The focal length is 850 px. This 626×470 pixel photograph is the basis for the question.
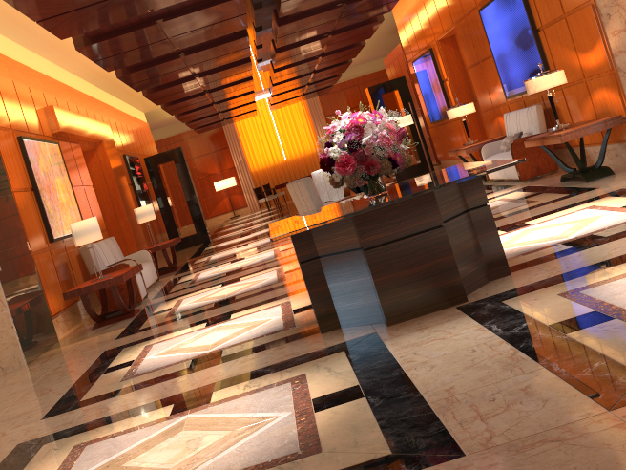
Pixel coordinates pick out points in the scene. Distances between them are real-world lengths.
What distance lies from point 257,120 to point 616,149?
920 inches

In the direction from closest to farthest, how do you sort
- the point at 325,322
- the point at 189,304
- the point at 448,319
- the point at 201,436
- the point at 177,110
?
the point at 201,436 < the point at 448,319 < the point at 325,322 < the point at 189,304 < the point at 177,110

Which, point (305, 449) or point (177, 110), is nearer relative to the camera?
point (305, 449)

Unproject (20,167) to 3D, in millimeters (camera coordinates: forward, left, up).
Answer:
(10502, 3716, 849)

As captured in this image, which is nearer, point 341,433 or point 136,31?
point 341,433

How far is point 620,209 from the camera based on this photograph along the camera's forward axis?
6.96m

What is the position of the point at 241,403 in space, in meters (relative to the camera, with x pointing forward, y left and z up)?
(4.52, 0.38, -0.89)

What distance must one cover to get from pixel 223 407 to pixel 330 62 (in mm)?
16532

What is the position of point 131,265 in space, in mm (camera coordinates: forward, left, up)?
(11576, 2507, -416)

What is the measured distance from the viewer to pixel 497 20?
12354 millimetres

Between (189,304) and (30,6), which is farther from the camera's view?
(189,304)

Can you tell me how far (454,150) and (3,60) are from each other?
7236 millimetres

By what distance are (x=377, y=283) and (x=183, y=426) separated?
1.53 metres

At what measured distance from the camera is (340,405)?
3.96 meters

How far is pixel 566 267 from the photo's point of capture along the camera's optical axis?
544 cm

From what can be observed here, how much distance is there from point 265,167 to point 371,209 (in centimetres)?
2770

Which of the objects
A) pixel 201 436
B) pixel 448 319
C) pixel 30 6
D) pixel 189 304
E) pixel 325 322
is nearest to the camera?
pixel 201 436

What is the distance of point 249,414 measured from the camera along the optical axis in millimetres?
4268

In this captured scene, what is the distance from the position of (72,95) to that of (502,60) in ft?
25.4

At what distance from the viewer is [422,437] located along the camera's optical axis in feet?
10.6

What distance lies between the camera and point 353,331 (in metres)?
5.44

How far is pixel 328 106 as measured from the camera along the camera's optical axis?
32.7 meters

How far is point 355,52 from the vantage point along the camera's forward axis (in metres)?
19.7
